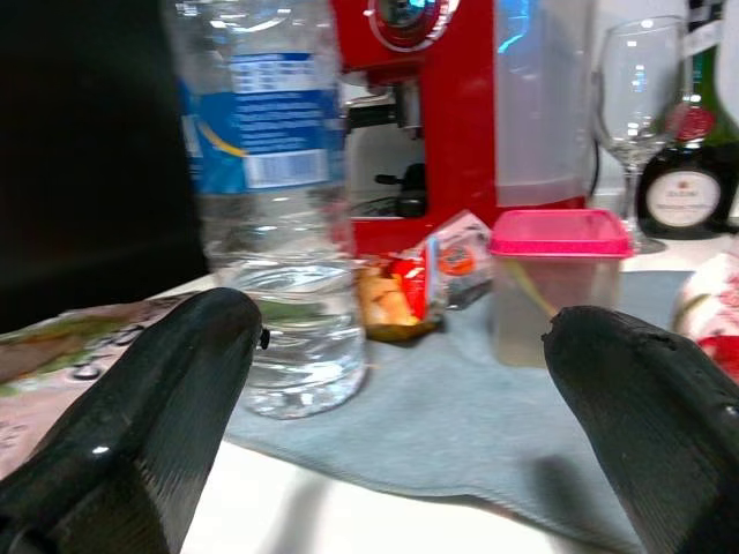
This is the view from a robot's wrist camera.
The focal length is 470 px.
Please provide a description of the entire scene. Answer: Two dark gripper fingers extend into view above a white surface partly covered by a grey-blue cloth. A clear plastic bottle, some small wrapped packets and a translucent tub with a pink lid are in front of the gripper. Behind them are a red coffee machine, a wine glass and a dark green bottle.
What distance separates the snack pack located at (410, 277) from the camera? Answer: The snack pack located at (410, 277) sits about 251 mm away.
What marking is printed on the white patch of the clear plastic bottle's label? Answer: A barcode
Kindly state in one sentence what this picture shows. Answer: The picture shows a robotic gripper facing a countertop with a plastic bottle, a lidded tub, snack packets and a red coffee machine.
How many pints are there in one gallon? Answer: Eight pints
